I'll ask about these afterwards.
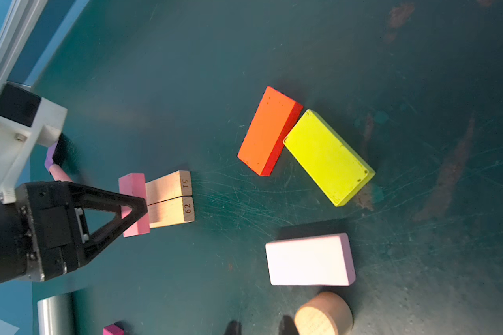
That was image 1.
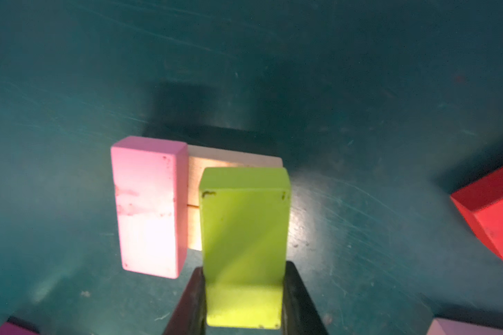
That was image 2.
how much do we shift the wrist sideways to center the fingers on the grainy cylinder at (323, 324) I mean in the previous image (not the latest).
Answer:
Estimate: 0.044 m right.
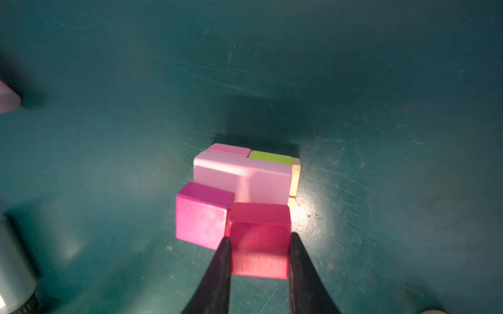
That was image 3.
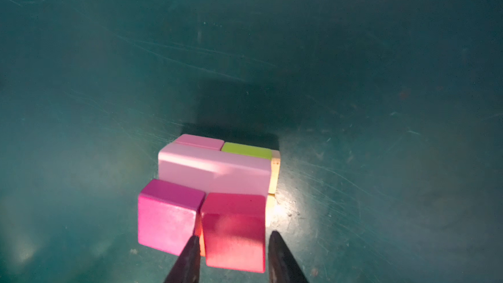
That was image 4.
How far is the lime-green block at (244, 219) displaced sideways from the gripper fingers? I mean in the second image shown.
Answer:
0.004 m right to line up with the lime-green block at (244, 219).
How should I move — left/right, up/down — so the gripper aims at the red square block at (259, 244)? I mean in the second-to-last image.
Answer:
Slide 0.004 m right and 0.010 m up.
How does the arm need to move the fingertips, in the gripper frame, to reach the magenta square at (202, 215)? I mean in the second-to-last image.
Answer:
Shift 0.027 m left, 0.010 m up and 0.011 m forward.
